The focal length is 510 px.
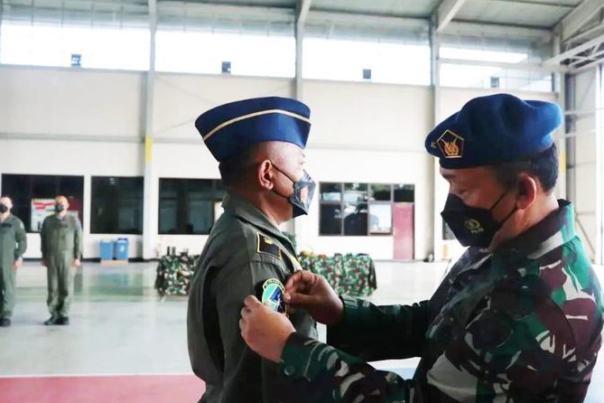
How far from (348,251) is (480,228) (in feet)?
47.1

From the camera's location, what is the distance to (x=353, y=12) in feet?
51.5

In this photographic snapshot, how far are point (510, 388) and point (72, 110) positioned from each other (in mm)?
15628

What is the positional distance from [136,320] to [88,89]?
9.89 m

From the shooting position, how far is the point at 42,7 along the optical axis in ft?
48.3

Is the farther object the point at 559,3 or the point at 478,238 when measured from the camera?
the point at 559,3

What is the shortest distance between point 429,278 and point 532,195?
1081 cm

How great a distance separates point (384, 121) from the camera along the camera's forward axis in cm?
1579

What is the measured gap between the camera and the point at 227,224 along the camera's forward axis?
1238 mm

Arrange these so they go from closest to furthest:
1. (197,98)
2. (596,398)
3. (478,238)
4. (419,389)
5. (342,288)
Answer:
(419,389)
(478,238)
(596,398)
(342,288)
(197,98)

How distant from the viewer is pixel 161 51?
598 inches

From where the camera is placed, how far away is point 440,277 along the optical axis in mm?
11551

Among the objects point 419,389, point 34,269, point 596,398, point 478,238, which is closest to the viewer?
point 419,389

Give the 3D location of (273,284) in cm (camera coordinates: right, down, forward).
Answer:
(-6, 18, 112)

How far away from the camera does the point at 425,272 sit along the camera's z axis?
12.8m

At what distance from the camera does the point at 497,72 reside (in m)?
16.6

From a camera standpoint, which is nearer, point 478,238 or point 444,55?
point 478,238

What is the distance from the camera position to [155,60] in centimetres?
1505

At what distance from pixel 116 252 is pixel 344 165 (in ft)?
23.1

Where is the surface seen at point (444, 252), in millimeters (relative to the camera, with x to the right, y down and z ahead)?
(4461, 1596, 15746)

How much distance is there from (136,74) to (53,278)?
30.9ft

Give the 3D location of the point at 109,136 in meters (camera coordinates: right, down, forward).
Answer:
(-5.51, -1.85, 14.70)

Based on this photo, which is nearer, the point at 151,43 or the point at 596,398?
the point at 596,398
